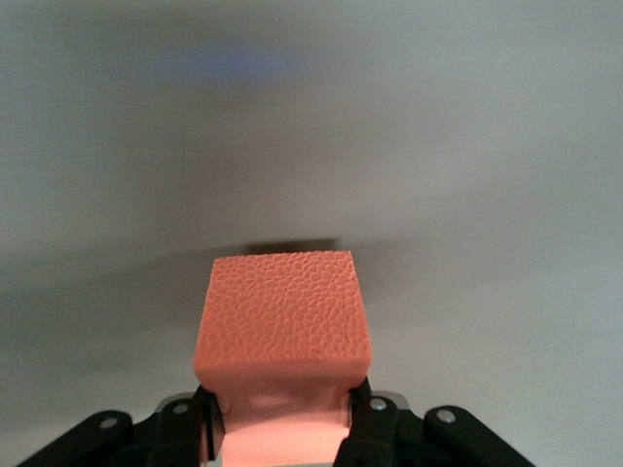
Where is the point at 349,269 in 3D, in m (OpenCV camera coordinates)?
(0.014, 0.014, 0.147)

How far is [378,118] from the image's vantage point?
0.156 m

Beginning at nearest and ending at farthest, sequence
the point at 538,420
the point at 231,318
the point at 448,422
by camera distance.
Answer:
the point at 448,422
the point at 231,318
the point at 538,420

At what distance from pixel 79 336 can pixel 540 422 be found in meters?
0.346

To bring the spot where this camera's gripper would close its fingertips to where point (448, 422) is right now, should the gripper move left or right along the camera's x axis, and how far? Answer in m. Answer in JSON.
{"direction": "right", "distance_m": 0.048}

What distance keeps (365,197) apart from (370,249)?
0.098 ft

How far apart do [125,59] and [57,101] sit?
0.103 ft

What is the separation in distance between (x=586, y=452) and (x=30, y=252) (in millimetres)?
462

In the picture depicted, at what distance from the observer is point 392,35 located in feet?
0.457

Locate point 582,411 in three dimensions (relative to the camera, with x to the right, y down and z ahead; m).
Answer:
(0.218, 0.143, 0.303)

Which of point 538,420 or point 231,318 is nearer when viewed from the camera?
point 231,318

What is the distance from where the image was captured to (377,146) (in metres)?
0.163

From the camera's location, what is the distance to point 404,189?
17.5 cm

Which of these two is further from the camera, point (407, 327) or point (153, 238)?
point (407, 327)

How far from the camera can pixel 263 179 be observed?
0.166 meters

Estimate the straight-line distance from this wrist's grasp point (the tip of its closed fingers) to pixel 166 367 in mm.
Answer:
102

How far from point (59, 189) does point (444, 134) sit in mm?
167

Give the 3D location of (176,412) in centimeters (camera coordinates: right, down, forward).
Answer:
(-4.2, 5.4, 11.3)

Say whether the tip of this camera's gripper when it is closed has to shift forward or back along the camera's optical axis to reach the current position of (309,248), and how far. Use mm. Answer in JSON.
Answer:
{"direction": "forward", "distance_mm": 25}

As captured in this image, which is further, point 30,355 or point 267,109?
point 30,355

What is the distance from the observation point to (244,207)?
0.566ft

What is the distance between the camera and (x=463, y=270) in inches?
8.13

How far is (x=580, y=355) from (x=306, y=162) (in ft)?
0.797

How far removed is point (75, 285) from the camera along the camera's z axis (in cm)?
18.7

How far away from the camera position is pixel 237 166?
16.2 centimetres

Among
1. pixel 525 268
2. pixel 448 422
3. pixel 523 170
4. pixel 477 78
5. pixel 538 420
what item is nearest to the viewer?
pixel 448 422

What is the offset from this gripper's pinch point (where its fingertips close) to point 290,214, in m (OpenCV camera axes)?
(0.000, -0.069, 0.013)
